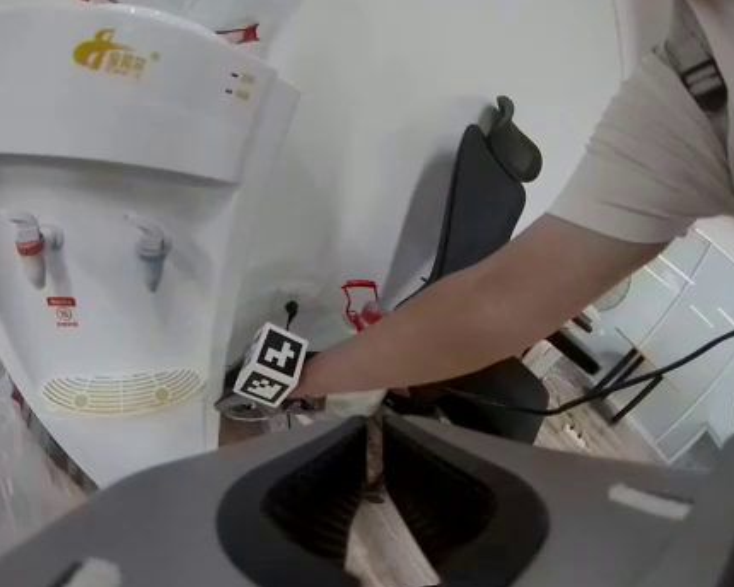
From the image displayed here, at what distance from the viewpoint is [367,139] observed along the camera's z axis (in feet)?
1.770

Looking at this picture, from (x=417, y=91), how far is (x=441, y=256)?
42.0cm

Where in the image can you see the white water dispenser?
[111,200]

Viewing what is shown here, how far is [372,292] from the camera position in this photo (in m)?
0.670

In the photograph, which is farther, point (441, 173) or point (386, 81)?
point (441, 173)

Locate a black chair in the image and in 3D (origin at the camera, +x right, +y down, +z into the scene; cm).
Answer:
(480, 236), at (35.5, -18.0, 75.8)

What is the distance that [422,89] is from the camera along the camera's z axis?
515 mm

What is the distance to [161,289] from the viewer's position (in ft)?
0.784

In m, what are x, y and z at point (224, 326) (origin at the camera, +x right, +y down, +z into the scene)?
(-0.183, 0.043, 0.305)

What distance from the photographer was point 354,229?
688 millimetres

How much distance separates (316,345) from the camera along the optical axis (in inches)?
24.87

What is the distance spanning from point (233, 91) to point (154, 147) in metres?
0.072

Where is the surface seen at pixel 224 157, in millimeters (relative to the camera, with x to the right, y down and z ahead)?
(-116, -111, 181)

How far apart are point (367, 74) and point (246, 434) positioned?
3.263 ft

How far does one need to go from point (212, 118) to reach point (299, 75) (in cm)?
35.3

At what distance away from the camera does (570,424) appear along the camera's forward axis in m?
1.565

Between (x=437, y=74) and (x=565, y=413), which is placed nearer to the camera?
(x=437, y=74)

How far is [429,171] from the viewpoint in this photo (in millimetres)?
690

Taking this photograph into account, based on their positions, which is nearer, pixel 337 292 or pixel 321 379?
pixel 321 379
